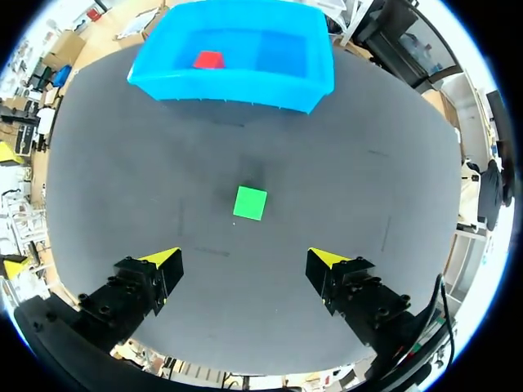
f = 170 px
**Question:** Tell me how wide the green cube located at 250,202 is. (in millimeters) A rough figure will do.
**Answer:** 28 millimetres

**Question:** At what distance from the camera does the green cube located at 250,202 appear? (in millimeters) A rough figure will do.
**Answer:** 168 millimetres

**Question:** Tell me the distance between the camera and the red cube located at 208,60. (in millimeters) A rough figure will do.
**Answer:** 163 millimetres

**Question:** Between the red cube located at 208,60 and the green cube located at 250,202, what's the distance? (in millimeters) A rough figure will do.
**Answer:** 180 millimetres

